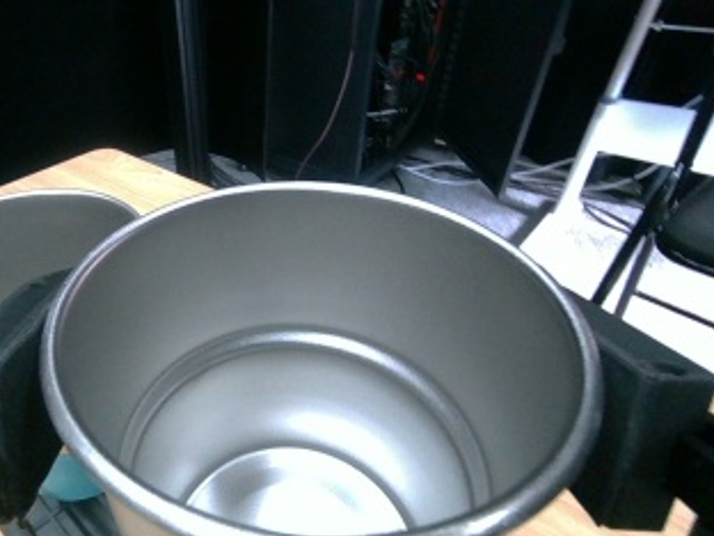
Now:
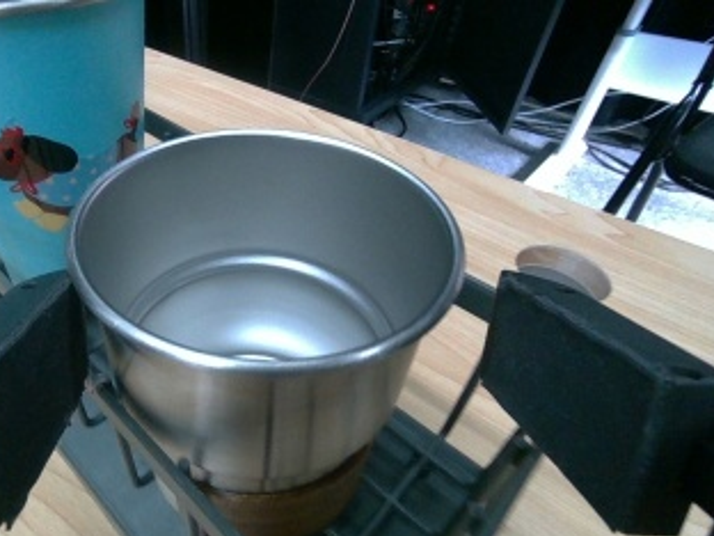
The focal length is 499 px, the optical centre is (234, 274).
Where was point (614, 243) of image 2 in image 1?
hidden
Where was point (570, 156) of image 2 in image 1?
[567, 215]
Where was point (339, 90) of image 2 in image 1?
[338, 158]
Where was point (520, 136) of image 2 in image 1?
[517, 195]
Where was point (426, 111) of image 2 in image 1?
[422, 173]
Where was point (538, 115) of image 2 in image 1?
[533, 174]
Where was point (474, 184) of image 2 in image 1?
hidden
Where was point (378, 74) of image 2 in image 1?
[374, 141]
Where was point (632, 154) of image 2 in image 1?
[628, 210]
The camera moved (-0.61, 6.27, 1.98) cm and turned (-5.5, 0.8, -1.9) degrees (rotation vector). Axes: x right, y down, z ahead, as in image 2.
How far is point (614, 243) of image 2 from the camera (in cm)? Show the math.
Same point in image 1: hidden, so can't triangulate
Depth ≈ 30.7 cm
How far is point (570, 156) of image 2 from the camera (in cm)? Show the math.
Same point in image 1: (567, 215)
Lens distortion: small
Corrected for the turn = (567, 215) rotated by (5.5, -0.8, 1.9) degrees = (564, 178)
Shift in y = 178 - 156 = 22 px
Pixels from centre = 178 - 274 = -96 px
Depth = (focal length * move down - pixels from centre * move ahead) / shift = (499 * 6.27 - (-96) * 1.98) / 22 = (3128.73 - (-190.08)) / 22 = 3318.81 / 22 = 150.9 cm
